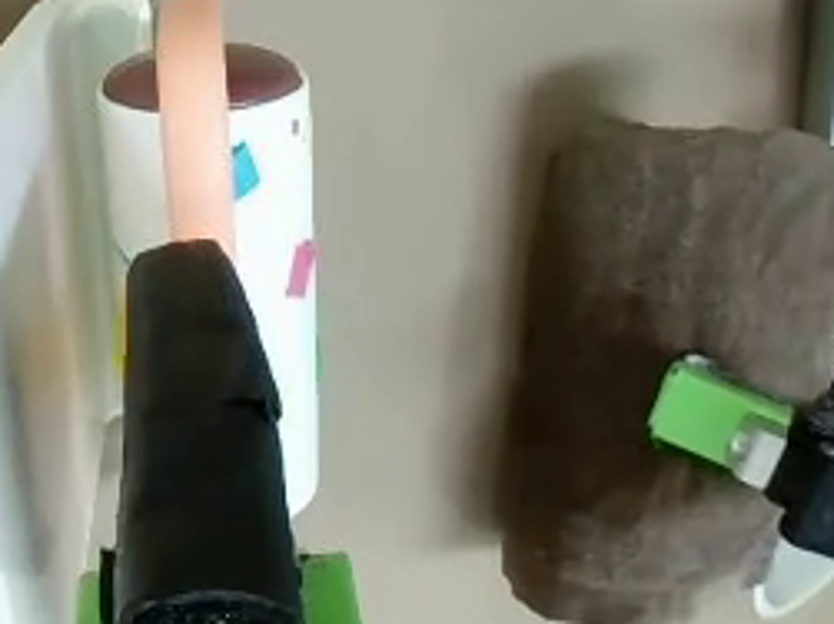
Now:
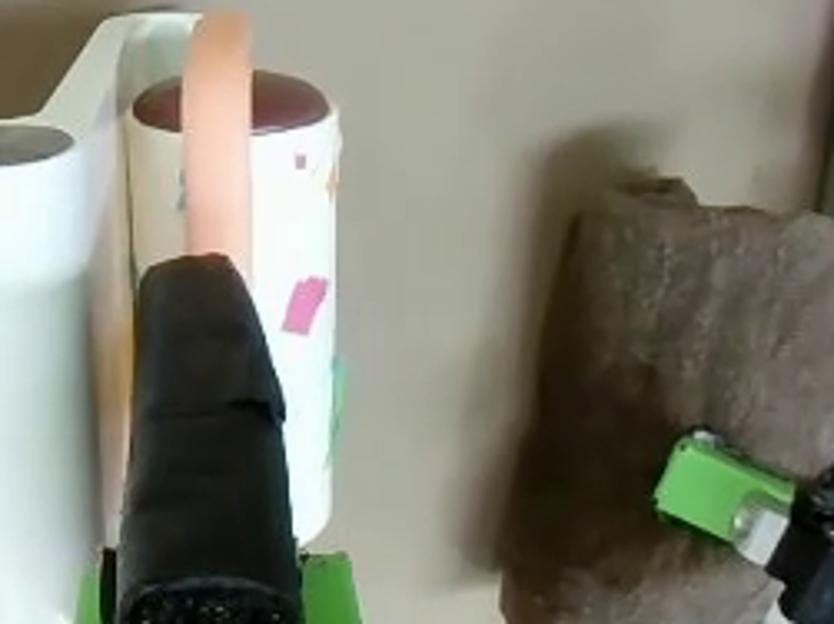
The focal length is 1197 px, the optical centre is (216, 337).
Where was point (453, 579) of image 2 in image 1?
[449, 536]
